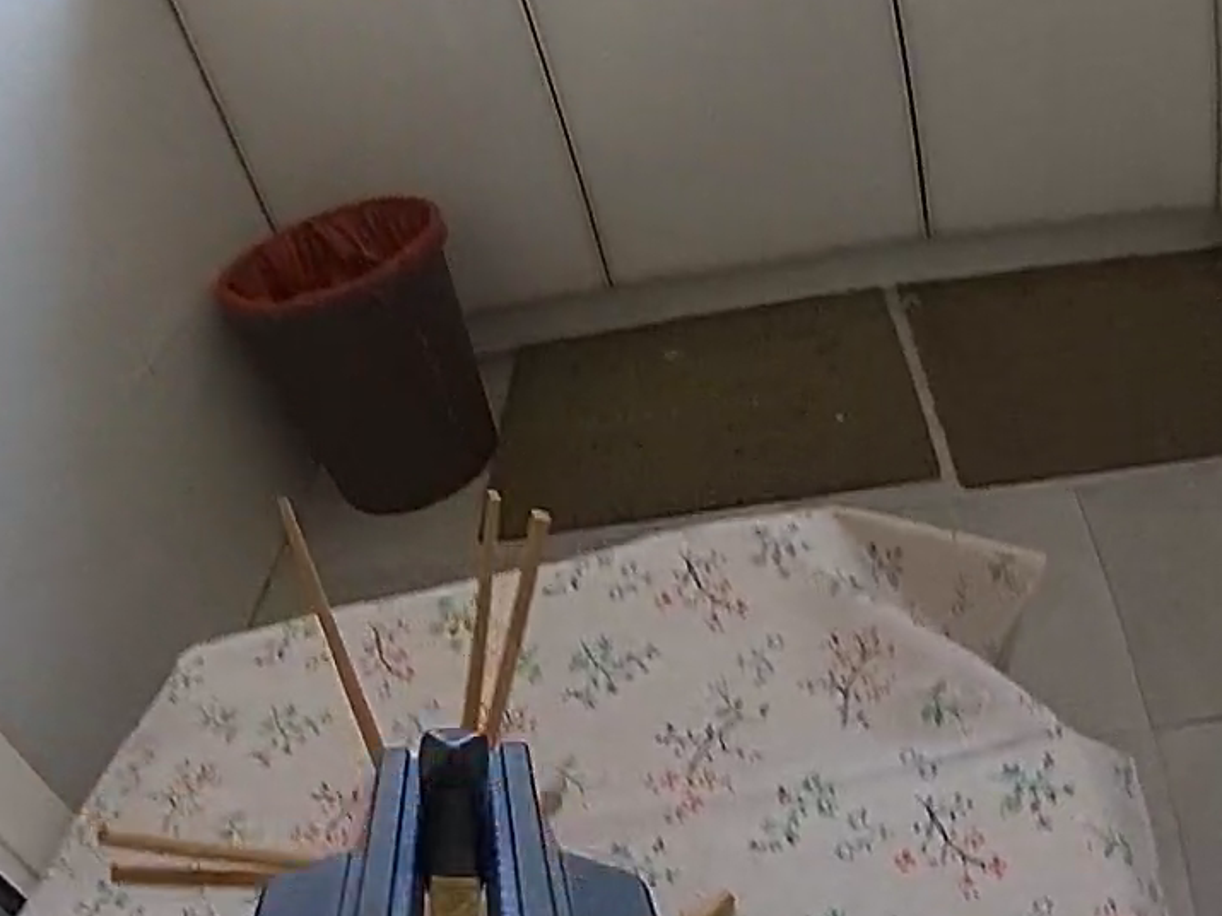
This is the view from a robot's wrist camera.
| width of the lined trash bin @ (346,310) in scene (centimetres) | 22.1 |
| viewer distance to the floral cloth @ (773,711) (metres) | 0.539 |
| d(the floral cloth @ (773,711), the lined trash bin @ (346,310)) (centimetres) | 65.7 |
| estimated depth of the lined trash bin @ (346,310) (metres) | 1.043 |
